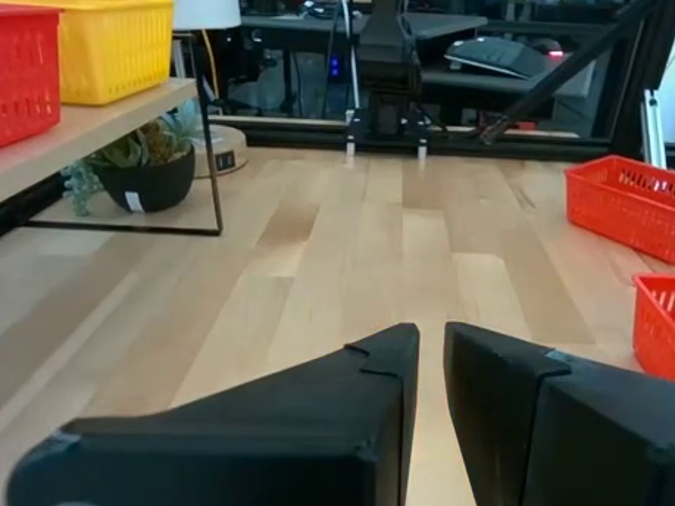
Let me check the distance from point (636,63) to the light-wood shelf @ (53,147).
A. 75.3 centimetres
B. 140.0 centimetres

A

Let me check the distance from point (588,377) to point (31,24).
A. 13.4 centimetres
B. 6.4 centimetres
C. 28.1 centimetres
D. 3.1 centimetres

C

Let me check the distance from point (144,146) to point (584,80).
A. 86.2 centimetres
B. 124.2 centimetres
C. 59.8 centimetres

A

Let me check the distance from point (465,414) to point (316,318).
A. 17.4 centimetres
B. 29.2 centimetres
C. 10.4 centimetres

B

